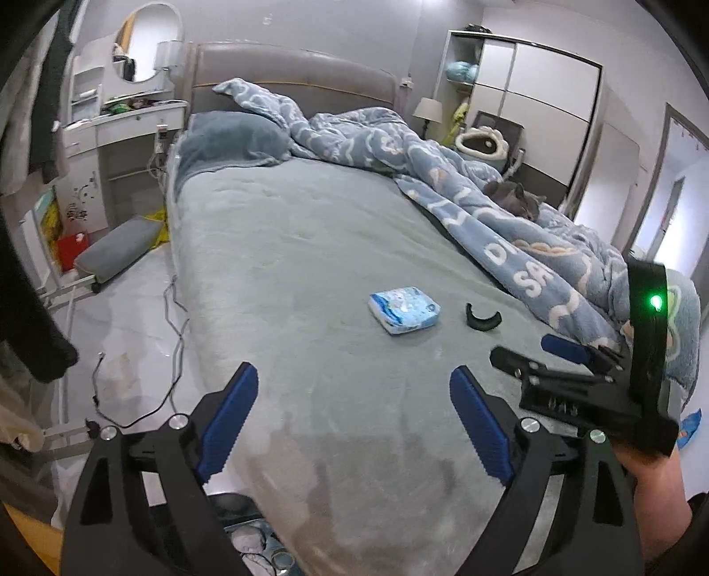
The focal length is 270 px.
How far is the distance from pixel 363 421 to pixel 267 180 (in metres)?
0.62

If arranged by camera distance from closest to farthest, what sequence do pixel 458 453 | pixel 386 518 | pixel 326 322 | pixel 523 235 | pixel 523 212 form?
pixel 386 518, pixel 458 453, pixel 326 322, pixel 523 235, pixel 523 212

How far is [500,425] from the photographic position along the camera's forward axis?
7.1cm

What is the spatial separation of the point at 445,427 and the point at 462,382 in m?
0.14

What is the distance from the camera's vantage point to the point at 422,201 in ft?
2.01

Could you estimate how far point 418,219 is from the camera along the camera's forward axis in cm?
59.0

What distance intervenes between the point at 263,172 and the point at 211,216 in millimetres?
305

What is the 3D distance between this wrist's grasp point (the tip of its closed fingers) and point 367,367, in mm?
125

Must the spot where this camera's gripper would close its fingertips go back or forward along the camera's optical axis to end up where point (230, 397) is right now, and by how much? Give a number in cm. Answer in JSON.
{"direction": "back", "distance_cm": 4.6}

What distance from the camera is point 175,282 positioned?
899mm

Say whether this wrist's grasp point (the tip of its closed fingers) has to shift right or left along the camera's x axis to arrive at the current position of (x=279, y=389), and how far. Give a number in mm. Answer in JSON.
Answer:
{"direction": "left", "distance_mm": 64}

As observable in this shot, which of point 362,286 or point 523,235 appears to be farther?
point 523,235

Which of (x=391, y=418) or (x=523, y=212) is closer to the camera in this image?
(x=391, y=418)

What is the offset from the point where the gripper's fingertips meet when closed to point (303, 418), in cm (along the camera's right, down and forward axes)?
(-4.0, 6.7, 7.4)

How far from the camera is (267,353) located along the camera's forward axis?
25.2 cm

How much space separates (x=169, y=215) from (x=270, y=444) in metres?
0.97

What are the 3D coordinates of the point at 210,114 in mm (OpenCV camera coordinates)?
(-625, -788, 883)

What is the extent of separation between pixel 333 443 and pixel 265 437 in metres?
0.06

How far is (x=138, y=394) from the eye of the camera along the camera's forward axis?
53.4 cm

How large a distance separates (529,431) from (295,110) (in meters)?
1.32

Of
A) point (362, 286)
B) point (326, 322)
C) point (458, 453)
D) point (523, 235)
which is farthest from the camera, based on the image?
point (523, 235)

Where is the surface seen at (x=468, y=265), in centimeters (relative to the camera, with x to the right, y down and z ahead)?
(20.3, -4.9, 44.8)

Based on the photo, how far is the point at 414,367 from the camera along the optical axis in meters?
0.26

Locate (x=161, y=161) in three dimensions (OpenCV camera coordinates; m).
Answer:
(-0.929, -0.644, 0.972)

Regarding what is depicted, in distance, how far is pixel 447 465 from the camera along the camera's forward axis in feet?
0.58

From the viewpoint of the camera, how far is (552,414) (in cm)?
11.6

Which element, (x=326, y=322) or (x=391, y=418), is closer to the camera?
(x=391, y=418)
